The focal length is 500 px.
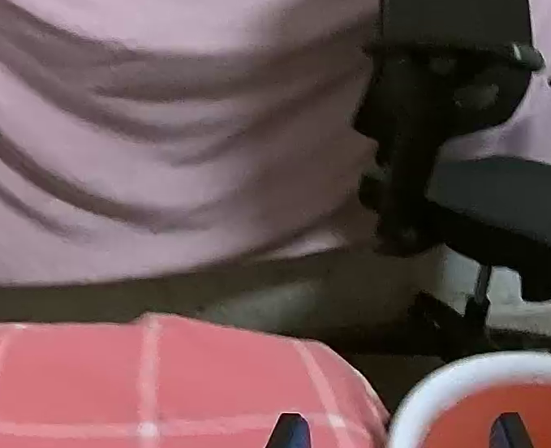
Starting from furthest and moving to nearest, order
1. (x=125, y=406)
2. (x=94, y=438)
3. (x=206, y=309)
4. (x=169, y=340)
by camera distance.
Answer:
(x=206, y=309) → (x=169, y=340) → (x=125, y=406) → (x=94, y=438)

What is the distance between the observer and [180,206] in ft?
3.223

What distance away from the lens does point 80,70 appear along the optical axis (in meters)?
0.857

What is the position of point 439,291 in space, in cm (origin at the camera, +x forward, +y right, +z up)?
(122.0, 41.9, -17.1)

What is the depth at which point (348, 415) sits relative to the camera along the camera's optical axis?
27.6 centimetres

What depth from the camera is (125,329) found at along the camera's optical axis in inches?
13.02

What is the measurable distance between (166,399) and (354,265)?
93.7 centimetres

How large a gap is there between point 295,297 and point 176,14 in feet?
2.268

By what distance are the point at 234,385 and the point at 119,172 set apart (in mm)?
739

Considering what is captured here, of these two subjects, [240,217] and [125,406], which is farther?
[240,217]

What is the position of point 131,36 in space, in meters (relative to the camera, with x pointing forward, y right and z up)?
(0.850, -0.278, 0.346)

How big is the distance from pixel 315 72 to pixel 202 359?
29.32 inches

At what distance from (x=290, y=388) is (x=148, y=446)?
0.095 meters

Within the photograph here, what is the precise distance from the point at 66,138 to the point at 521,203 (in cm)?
80.4

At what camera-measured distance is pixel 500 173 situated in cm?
78.4

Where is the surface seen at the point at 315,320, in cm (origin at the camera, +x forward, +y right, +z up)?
(120.8, 9.6, -23.6)

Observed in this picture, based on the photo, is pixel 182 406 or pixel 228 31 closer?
pixel 182 406

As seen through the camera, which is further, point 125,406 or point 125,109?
point 125,109

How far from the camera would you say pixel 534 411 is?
0.324m

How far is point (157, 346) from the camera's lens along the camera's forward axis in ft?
1.024

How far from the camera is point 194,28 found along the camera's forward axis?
2.860 feet

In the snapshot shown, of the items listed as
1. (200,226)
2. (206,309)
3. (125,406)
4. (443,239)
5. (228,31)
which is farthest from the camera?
(206,309)

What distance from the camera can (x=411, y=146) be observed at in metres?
0.598
